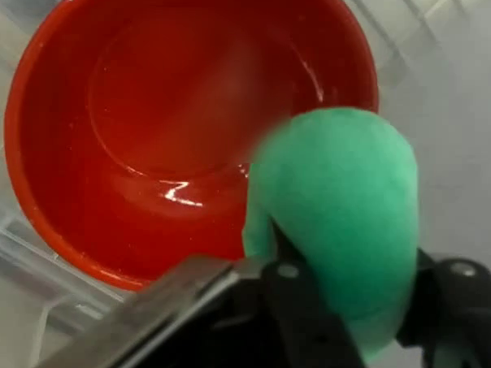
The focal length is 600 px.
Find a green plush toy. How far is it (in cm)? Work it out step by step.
Location: (334, 174)
Edges: (247, 220), (417, 239)
Span in pixels = √((417 - 247)² + (239 - 220)²) = 171 px
Physical span ≈ 4.2 cm
Depth = focal length · physical span / span in pixels = 600 · 4.2 / 171 = 14.7 cm
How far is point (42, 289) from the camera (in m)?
0.324
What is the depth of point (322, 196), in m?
0.140
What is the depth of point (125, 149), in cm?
29.8
